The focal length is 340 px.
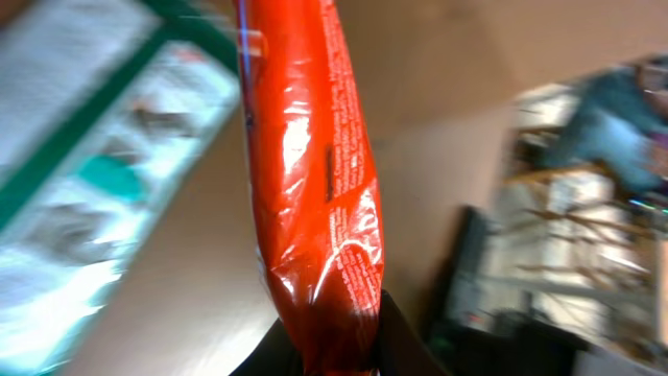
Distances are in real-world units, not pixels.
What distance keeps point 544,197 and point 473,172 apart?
1996 mm

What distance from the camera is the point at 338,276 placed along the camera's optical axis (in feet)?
0.221

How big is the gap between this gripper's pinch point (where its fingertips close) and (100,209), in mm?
203

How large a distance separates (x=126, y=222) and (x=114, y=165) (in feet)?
0.133

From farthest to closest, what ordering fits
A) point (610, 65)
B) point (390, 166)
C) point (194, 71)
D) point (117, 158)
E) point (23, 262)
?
point (610, 65) > point (390, 166) > point (194, 71) > point (117, 158) > point (23, 262)

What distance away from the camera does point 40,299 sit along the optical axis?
0.663 ft

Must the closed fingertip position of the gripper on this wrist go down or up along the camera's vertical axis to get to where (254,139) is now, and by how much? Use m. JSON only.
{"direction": "up", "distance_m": 0.042}

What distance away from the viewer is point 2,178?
0.198 metres

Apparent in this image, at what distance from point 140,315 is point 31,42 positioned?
0.651 ft

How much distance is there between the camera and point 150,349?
0.251 metres

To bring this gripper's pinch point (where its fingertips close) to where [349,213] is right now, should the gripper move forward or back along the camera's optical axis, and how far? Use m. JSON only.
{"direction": "back", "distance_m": 0.028}

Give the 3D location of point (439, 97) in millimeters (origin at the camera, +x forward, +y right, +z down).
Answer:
(524, 160, -140)

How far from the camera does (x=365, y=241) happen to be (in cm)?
7.0

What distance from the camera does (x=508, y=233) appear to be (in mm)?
2026

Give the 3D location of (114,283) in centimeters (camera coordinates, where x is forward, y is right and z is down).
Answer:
(23.9, -15.8, 6.8)

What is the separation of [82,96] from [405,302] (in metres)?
0.386

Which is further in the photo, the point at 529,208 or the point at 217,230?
the point at 529,208

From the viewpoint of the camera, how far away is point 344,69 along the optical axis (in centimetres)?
6.2

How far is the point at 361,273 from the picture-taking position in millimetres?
71

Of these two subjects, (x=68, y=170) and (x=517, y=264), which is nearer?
(x=68, y=170)

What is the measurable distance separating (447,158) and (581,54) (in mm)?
362

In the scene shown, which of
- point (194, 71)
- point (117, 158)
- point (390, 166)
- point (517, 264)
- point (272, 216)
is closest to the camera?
point (272, 216)

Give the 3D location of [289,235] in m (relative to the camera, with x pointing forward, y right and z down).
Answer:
(0.061, -0.008, 0.008)

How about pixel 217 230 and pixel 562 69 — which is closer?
pixel 217 230

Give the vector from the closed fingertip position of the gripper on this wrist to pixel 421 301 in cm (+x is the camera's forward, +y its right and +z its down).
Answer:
(35.0, 11.2, 11.5)

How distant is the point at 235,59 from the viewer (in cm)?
30.8

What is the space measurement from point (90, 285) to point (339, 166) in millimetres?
233
